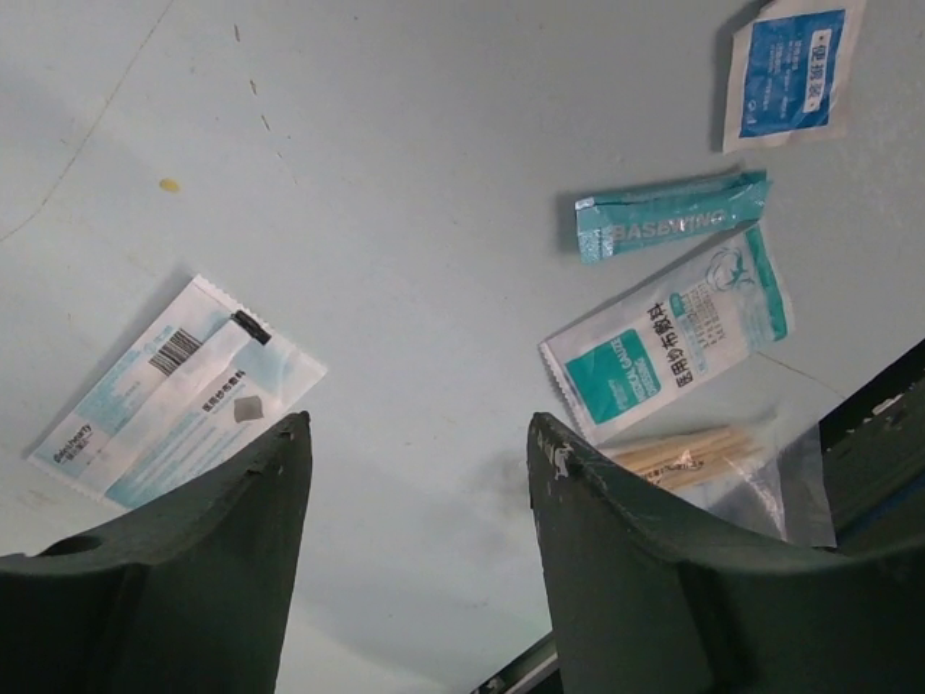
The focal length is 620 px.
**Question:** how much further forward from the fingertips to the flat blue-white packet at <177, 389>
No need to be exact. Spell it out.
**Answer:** fifty-seven millimetres

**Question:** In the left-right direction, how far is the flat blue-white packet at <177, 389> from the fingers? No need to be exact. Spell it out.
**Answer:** left: ninety-one millimetres

